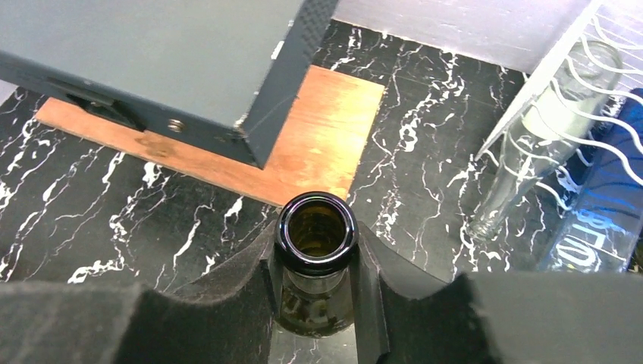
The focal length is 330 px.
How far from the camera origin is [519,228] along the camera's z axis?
1.347 ft

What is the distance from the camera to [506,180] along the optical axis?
392 mm

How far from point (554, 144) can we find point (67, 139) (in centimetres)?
64.0

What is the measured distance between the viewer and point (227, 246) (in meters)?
0.395

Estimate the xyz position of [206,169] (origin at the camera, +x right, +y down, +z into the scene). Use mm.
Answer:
(-148, -20, 420)

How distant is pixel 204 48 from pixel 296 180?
0.990 feet

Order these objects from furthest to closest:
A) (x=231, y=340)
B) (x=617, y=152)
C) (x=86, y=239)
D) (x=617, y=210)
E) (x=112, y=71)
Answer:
(x=86, y=239) → (x=617, y=210) → (x=617, y=152) → (x=112, y=71) → (x=231, y=340)

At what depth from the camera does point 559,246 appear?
0.347 meters

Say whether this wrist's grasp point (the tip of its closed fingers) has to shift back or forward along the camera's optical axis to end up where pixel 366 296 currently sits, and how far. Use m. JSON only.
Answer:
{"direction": "back", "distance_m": 0.050}

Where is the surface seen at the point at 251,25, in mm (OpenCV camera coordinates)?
(-26, -59, 121)

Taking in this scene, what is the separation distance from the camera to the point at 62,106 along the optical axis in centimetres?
45.2

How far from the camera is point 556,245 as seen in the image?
0.349 m

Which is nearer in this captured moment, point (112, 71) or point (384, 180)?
point (112, 71)

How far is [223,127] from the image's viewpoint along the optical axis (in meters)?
0.110

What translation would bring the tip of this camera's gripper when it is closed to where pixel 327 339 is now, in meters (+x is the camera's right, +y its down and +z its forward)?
(0.008, 0.148, 0.207)

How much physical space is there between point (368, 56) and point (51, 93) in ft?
1.477

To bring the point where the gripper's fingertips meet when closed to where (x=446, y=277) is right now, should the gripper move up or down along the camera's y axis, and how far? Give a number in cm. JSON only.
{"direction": "down", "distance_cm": 8.9}

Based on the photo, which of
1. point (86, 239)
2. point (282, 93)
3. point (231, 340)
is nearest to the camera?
point (231, 340)

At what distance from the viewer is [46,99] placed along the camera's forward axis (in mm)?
470

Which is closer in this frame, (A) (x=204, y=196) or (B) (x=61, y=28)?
(B) (x=61, y=28)

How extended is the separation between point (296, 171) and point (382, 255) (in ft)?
1.076

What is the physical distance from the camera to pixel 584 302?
1.27 inches

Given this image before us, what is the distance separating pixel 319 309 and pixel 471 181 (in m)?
0.364

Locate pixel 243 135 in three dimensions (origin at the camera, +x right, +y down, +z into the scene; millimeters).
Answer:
(-27, -17, 114)

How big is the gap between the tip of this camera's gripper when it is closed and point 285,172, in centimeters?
27.7

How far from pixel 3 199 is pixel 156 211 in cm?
19.6

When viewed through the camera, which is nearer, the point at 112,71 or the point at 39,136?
the point at 112,71
